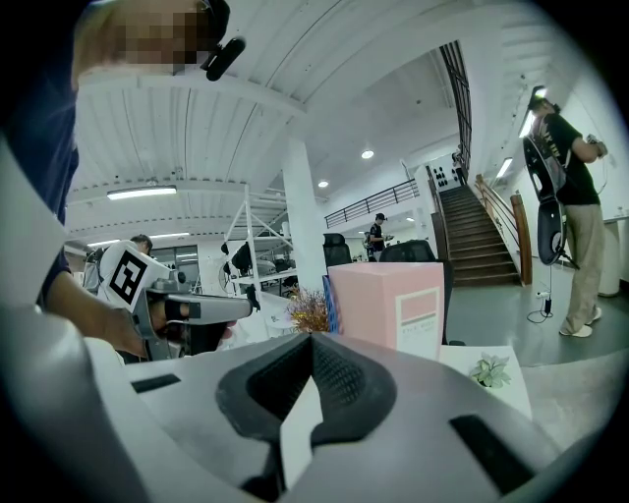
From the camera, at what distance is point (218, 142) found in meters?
1.457

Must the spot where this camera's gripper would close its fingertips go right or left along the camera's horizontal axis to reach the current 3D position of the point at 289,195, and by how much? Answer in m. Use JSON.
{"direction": "left", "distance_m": 0.273}

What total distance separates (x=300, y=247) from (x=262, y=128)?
61.19 inches

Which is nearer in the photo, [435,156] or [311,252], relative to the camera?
[311,252]

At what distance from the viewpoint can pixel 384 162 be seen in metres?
5.252

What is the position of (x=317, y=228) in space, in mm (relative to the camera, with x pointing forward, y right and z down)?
(1561, 33, -277)

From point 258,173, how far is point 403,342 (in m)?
2.850

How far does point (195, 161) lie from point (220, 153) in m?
0.433

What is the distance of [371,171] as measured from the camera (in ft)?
18.937

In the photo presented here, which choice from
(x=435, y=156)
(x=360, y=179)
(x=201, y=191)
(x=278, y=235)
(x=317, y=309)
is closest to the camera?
(x=317, y=309)

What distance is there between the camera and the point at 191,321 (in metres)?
0.127

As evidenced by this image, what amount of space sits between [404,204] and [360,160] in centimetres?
237.0

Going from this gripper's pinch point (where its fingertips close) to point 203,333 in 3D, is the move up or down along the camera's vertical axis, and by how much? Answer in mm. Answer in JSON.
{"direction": "down", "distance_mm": 51}

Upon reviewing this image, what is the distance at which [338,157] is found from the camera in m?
4.274

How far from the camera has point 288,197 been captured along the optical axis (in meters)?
1.570

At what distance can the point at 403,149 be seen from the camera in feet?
14.513

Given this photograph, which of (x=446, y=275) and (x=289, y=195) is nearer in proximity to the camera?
(x=446, y=275)

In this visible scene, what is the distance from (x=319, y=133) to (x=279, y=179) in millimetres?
1766

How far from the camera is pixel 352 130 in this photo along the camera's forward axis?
314.8 cm

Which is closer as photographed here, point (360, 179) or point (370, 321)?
point (370, 321)

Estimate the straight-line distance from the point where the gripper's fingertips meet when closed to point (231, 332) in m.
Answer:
0.146

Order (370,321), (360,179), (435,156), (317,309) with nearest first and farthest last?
1. (370,321)
2. (317,309)
3. (435,156)
4. (360,179)

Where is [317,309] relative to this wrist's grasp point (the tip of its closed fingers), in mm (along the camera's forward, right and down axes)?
(296, 16, 104)

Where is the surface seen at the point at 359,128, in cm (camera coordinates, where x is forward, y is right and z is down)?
(309.8, 116.4, -331.2)

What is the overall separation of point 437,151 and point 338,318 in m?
6.914

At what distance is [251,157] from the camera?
74.93 inches

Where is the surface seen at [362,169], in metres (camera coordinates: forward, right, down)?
(5.297, 1.894, -3.401)
